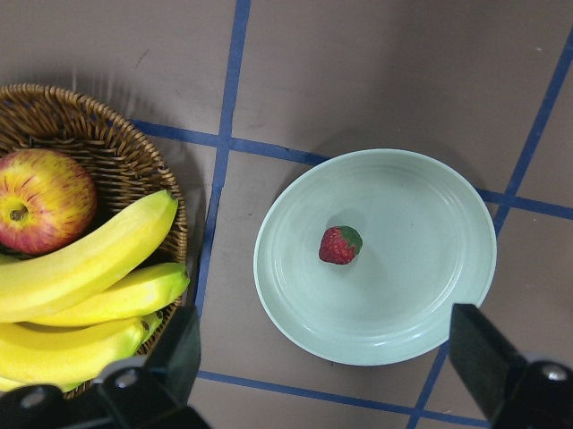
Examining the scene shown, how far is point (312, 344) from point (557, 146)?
259 millimetres

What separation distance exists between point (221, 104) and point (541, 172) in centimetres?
26.1

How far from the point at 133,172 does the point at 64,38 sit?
108 mm

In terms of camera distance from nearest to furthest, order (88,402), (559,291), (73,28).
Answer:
(88,402), (73,28), (559,291)

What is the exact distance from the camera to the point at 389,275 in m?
0.365

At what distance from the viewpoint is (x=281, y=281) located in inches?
14.11

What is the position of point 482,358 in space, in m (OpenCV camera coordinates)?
(0.054, 0.042, 0.120)

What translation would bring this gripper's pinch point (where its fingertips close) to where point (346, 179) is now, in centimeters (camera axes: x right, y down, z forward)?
(3.1, -6.5, 17.1)

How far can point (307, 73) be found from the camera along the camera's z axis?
1.030ft

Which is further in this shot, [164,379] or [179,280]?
[179,280]

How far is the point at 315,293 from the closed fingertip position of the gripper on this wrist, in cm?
21.3

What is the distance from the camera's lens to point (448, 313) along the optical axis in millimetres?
364

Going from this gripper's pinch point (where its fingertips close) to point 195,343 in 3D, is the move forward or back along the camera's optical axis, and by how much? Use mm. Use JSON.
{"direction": "back", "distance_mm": 21}

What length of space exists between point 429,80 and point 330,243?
0.144 m

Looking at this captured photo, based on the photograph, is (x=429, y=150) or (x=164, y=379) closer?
(x=164, y=379)

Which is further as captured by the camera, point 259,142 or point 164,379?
point 259,142

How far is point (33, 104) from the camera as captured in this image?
293 mm

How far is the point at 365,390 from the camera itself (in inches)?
16.46

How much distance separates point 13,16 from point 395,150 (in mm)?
295

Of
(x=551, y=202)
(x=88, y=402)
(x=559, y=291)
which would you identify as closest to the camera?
(x=88, y=402)

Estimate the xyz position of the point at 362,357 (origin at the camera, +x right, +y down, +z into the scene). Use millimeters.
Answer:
(61, 129, 375)

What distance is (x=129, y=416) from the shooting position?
8.4 cm

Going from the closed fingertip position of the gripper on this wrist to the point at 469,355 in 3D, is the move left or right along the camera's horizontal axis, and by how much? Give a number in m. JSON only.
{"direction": "right", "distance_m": 0.043}

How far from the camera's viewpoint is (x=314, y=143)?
0.331 metres

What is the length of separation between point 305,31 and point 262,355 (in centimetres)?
29.0

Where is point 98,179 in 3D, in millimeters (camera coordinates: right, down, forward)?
(-158, -27, 339)

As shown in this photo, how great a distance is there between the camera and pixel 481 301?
0.348 metres
